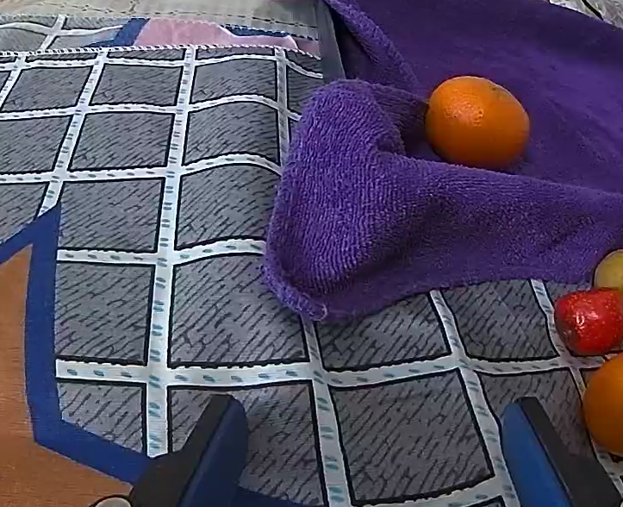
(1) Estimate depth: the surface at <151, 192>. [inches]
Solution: 6.6
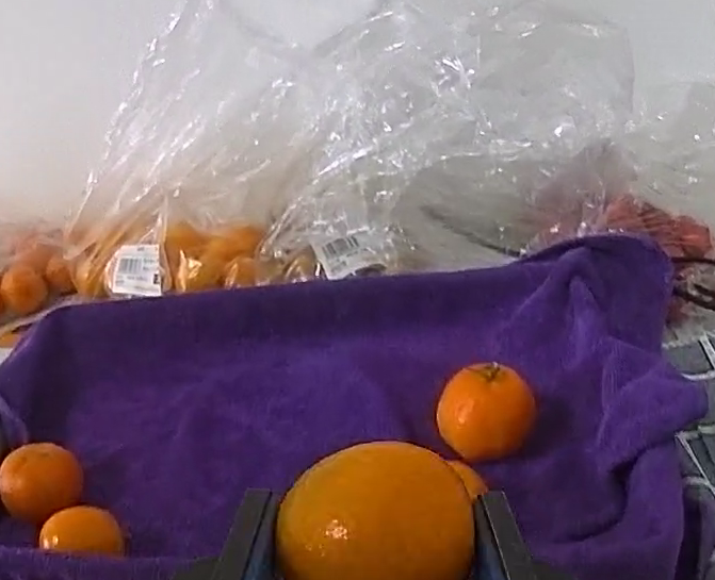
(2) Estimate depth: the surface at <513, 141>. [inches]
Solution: 14.1
